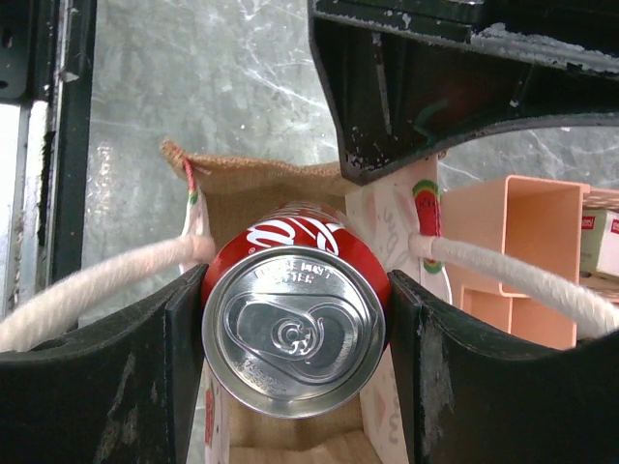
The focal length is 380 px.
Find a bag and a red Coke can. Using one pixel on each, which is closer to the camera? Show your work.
Bag: at (366, 440), depth ≈ 28.9 cm
Red Coke can: at (297, 290), depth ≈ 10.8 cm
Compare the depths: 10.8 < 28.9
Answer: red Coke can
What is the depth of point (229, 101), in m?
0.314
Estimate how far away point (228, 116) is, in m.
0.314
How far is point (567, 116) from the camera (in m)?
0.087
